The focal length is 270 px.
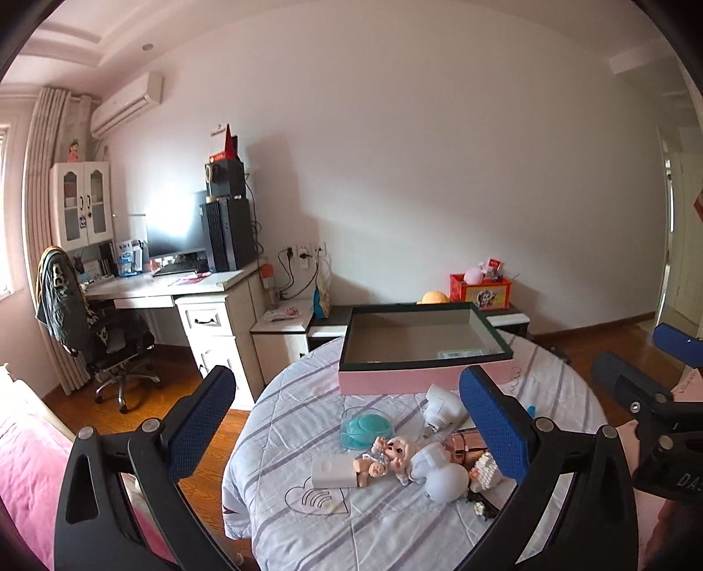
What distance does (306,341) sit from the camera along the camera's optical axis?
4.203ft

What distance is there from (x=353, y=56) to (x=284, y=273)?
4.723ft

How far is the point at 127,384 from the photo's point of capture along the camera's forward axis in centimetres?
141.9

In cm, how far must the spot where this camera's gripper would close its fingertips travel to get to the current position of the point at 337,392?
30.7

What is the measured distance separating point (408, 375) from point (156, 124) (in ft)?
7.34

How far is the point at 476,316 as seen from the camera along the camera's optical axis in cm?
53.7

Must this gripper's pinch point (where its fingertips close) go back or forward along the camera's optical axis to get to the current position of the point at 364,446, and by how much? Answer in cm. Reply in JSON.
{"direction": "forward", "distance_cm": 16.2}

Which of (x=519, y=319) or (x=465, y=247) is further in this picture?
(x=465, y=247)

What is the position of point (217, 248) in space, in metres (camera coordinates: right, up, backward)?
(-0.634, 0.201, -1.233)

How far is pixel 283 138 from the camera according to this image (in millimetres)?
1377

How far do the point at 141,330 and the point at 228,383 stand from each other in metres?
1.83

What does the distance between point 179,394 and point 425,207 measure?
1.89 m

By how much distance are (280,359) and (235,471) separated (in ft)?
3.60

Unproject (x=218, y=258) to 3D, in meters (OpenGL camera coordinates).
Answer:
(-0.637, 0.152, -1.250)

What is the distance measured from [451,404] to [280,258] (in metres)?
1.40

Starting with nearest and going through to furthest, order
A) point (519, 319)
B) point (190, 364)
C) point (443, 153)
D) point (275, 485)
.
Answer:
point (275, 485), point (519, 319), point (443, 153), point (190, 364)

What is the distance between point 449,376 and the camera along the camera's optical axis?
0.37 metres

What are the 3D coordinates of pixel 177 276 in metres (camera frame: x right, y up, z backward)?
(-0.948, 0.072, -1.325)

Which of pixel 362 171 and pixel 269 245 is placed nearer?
pixel 362 171

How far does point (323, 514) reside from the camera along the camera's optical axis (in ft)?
0.66

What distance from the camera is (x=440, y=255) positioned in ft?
4.92

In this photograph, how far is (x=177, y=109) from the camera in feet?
4.35

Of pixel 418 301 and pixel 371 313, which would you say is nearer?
pixel 371 313

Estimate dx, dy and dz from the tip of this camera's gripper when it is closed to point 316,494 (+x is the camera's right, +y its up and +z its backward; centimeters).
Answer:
(-3.0, -18.5, -9.7)

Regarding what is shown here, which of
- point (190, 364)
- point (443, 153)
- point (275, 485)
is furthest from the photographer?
point (190, 364)

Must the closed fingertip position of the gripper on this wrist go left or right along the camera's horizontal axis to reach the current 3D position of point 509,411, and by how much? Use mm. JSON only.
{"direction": "right", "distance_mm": 54}

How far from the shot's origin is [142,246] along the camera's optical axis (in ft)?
5.27
